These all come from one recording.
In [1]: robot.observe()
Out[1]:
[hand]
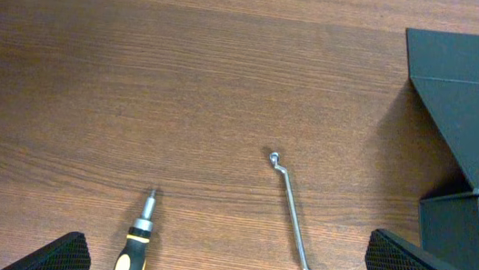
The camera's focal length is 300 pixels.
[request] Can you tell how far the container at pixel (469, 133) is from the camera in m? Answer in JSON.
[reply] {"value_m": 0.337}
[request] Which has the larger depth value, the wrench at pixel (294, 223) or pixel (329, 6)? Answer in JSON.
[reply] {"value": "pixel (329, 6)"}
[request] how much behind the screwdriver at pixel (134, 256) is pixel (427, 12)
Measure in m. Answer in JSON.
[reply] {"value_m": 0.146}
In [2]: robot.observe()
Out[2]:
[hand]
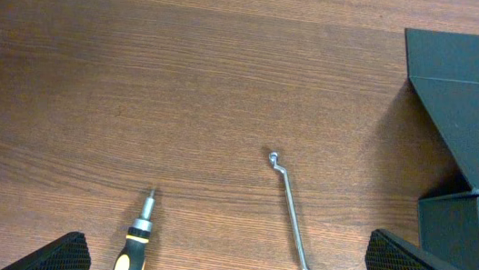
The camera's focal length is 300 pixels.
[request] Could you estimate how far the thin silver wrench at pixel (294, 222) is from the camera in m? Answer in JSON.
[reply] {"value_m": 0.335}
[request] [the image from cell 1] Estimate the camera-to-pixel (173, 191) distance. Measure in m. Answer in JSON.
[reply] {"value_m": 0.346}
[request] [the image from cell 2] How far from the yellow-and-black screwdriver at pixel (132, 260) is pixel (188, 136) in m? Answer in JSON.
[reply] {"value_m": 0.154}
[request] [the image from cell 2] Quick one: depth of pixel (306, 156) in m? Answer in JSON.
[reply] {"value_m": 0.368}
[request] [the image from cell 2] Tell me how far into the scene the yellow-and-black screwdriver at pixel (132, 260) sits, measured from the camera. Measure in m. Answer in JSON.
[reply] {"value_m": 0.295}
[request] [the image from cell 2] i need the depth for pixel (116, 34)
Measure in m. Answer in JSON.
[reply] {"value_m": 0.407}
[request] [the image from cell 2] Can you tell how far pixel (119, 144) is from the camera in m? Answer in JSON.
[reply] {"value_m": 0.360}
